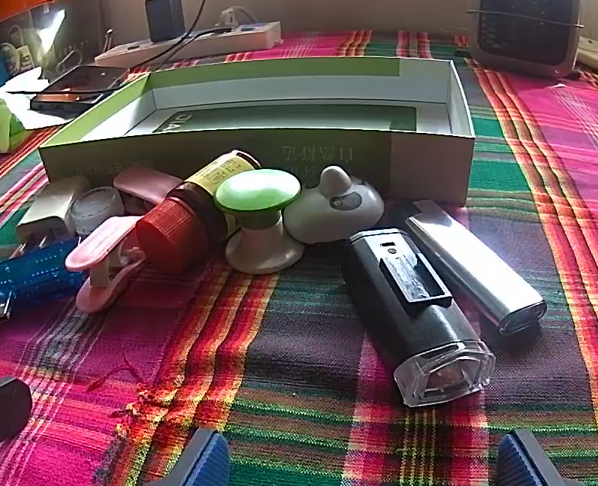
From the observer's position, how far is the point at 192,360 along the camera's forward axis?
5.86 inches

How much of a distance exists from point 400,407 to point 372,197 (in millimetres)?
92

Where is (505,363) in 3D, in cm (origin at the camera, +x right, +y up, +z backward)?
(6.6, -3.8, -13.5)

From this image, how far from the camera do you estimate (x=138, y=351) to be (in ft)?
0.514

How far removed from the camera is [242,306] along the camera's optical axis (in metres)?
0.170

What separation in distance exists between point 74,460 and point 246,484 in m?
0.057

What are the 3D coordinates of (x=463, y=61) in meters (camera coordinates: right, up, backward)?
(0.175, 0.209, -0.468)

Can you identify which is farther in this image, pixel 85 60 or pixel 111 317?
pixel 85 60

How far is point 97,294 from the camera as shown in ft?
0.570

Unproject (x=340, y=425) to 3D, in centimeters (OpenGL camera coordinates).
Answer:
(1.1, -5.2, -12.5)

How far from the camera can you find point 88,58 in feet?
2.395

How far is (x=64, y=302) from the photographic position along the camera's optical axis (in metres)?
0.185

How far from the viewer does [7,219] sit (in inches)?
10.32

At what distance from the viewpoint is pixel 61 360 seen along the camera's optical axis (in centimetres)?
15.6

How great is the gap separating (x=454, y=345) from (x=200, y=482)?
0.075 m

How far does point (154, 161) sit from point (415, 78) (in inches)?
7.78

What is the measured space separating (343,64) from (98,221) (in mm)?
211

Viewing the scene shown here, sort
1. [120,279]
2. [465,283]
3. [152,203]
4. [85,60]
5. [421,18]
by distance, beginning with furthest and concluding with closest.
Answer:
[85,60] → [421,18] → [152,203] → [120,279] → [465,283]

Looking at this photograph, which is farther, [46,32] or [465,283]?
[46,32]

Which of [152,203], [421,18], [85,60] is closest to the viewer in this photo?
[152,203]

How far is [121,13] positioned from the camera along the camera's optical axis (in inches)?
28.64

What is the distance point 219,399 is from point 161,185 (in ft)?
0.375
